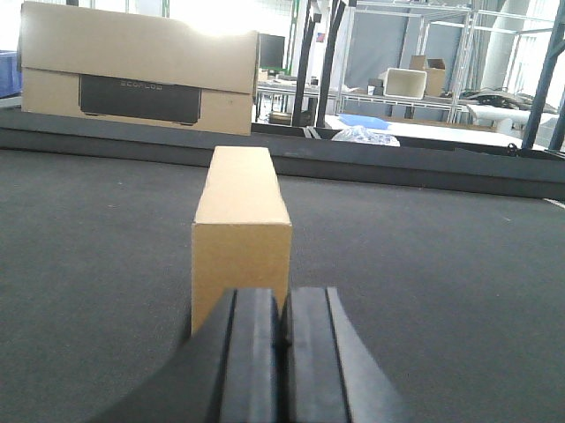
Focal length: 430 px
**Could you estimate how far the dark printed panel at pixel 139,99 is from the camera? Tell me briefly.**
Depth: 93.2 centimetres.

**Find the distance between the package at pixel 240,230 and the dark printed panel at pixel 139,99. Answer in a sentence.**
I get 78.5 centimetres.

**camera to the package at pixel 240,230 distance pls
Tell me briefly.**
Roughly 22.8 centimetres from the viewpoint.

